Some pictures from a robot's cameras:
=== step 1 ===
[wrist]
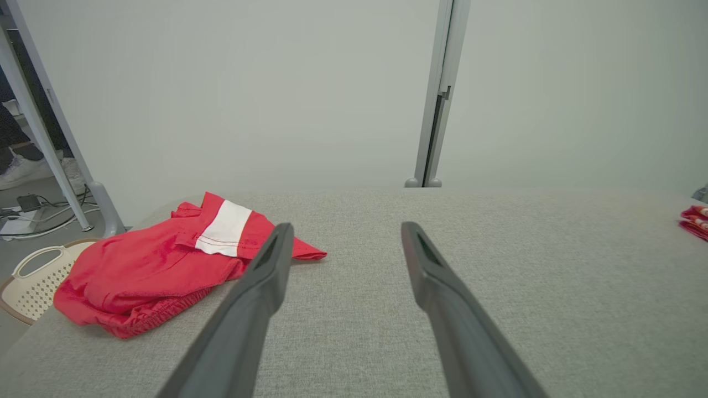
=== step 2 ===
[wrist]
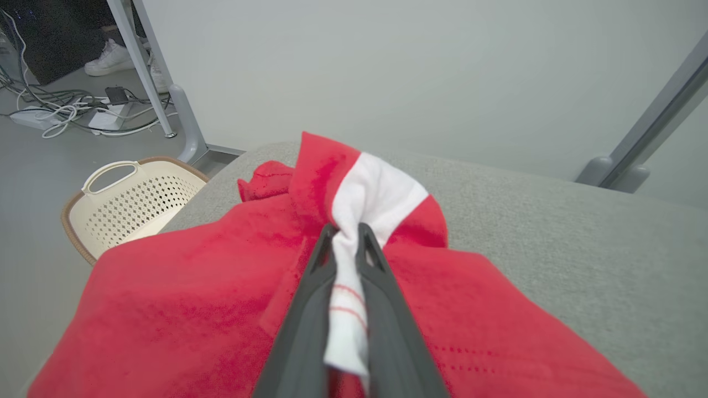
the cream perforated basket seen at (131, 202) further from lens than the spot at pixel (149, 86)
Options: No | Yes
No
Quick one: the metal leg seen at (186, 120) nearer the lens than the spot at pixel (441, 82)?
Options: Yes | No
No
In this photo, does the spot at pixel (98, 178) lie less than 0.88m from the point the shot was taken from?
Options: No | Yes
Yes
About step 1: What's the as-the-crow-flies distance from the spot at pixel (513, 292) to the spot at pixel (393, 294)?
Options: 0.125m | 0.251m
0.125m
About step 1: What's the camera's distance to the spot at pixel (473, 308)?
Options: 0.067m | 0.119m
0.067m
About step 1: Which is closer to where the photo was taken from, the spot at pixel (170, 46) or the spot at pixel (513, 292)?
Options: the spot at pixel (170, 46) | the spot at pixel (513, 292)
the spot at pixel (513, 292)
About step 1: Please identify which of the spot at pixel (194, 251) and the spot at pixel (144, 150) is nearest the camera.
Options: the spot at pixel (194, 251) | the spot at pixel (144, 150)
the spot at pixel (194, 251)
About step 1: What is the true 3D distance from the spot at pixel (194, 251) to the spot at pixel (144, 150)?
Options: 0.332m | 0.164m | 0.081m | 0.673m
0.673m
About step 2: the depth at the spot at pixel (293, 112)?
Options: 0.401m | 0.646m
0.646m
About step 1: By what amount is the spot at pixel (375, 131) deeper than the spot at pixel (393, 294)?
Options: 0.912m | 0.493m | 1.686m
0.493m
